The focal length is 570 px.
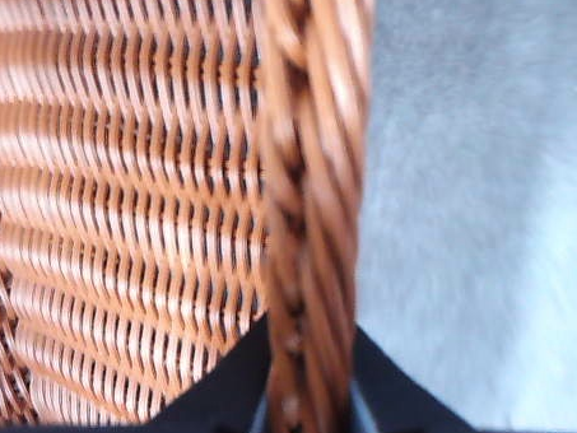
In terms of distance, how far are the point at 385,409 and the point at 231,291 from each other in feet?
0.33

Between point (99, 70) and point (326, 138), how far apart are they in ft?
0.42

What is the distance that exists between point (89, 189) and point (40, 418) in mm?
101

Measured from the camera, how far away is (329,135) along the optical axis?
80 mm

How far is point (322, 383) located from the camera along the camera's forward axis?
0.293 ft

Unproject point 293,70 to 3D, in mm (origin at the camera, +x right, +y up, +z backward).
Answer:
(1, 21, -81)

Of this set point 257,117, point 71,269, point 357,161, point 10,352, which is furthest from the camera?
point 10,352

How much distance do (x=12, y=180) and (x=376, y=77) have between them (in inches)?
5.33

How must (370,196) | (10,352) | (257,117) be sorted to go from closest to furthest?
(257,117) < (370,196) < (10,352)

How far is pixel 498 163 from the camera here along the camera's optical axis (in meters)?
0.17

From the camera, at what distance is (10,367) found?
0.24m

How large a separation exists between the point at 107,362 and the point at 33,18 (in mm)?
120

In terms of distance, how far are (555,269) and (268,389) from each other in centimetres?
12.1

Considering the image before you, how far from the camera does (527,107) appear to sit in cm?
16.3

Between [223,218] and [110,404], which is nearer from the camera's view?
[223,218]

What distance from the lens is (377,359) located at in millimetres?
102

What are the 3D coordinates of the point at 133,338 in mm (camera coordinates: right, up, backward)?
(-53, -42, -201)

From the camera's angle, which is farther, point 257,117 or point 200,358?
point 200,358

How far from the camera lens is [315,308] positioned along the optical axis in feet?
0.28

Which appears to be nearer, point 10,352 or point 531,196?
point 531,196

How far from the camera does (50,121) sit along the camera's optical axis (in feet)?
0.65

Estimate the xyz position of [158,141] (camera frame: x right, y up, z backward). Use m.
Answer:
(-0.040, 0.023, -0.179)

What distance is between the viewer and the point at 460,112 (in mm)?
169
